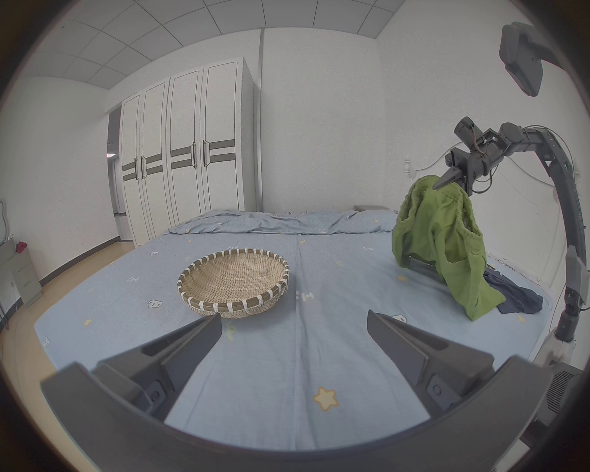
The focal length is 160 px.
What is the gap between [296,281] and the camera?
45.8 cm

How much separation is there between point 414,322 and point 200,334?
41.4cm

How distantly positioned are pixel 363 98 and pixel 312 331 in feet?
7.725

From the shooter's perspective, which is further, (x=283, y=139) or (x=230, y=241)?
(x=283, y=139)

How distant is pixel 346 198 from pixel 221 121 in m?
1.572

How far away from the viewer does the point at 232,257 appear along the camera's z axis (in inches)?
19.39

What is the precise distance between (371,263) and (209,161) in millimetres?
1458

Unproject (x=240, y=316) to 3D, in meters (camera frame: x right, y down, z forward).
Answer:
(-0.104, 0.150, 0.274)

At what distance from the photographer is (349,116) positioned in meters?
1.569

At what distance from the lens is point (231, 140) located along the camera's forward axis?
3.875 ft

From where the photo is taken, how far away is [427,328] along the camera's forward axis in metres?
0.258

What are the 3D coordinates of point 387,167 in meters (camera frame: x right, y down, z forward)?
(1.130, -0.851, 1.697)

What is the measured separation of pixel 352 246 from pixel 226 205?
3.813 feet

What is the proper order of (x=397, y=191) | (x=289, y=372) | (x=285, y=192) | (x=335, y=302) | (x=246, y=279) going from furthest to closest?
(x=285, y=192) → (x=397, y=191) → (x=246, y=279) → (x=335, y=302) → (x=289, y=372)

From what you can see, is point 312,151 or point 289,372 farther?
point 312,151

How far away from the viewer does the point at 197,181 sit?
1.275m

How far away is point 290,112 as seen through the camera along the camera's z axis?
5.102 ft

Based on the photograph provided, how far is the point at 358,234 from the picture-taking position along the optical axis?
87.8cm

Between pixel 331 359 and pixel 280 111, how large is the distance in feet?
6.981

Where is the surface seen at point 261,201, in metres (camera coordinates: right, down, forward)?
(-0.405, -0.419, 1.868)

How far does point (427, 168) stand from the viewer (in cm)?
100.7

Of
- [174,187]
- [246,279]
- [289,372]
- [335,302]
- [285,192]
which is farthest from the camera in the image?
[285,192]

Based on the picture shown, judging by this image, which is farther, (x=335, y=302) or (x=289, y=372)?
(x=335, y=302)
